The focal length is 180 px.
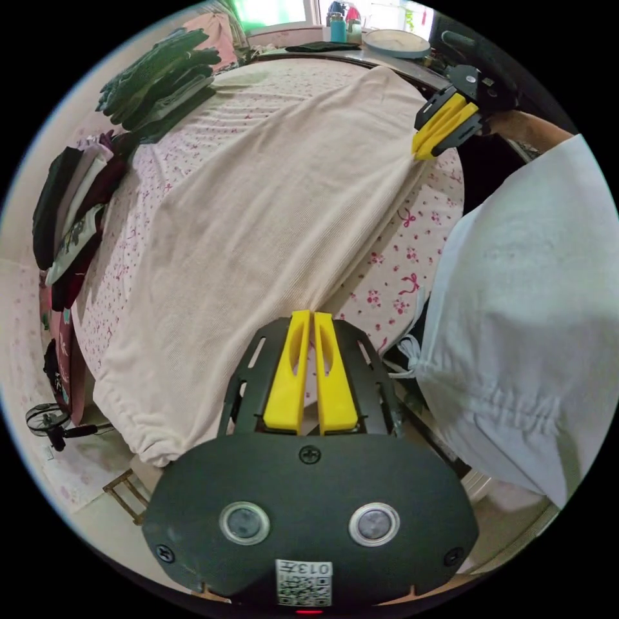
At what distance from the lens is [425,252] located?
0.161 m

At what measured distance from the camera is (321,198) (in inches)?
6.50

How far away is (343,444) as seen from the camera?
48 millimetres

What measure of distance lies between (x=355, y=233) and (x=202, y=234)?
165 millimetres

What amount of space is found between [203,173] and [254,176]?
0.076 metres

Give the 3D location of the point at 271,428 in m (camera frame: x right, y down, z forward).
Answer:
(-0.015, 0.043, 0.060)

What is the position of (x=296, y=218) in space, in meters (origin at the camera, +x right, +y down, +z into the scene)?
(-0.016, -0.095, 0.165)

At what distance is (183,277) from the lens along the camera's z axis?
176 mm

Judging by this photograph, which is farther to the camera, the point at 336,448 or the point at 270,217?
the point at 270,217

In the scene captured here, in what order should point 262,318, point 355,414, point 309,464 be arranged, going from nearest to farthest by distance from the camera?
point 309,464 < point 355,414 < point 262,318

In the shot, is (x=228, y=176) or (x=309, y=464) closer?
(x=309, y=464)

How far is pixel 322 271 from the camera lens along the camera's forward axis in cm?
16.1

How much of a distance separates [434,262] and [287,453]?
0.201 m

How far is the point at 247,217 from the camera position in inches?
6.59

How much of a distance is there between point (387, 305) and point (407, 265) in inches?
1.79

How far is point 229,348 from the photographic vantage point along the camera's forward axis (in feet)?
0.529

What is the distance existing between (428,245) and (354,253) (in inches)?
3.51

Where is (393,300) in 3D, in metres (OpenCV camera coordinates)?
(0.077, -0.013, 0.163)

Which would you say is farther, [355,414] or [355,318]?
[355,318]

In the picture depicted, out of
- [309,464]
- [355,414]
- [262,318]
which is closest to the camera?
[309,464]

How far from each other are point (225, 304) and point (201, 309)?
3.4 centimetres

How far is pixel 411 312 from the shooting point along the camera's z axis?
6.34 inches

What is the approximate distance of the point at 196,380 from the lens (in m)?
0.165
